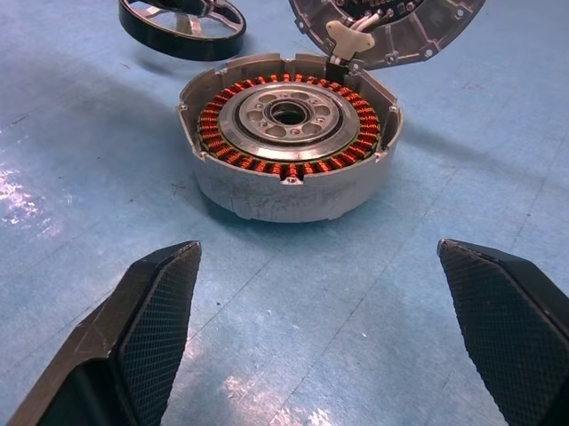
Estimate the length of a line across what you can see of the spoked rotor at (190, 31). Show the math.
Physical size ≈ 7.9 cm
Endpoints: (124, 31), (245, 31)
Apparent size = 245 − 124 = 121 px
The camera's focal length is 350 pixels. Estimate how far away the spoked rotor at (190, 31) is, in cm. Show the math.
Depth = focal length × physical size / apparent size = 350 × 7.9 / 121 = 22.9 cm
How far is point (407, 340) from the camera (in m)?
0.120
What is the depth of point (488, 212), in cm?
15.9
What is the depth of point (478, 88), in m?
0.226
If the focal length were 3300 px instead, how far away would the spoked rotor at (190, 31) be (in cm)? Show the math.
Depth = focal length × physical size / apparent size = 3300 × 7.9 / 121 = 215.5 cm
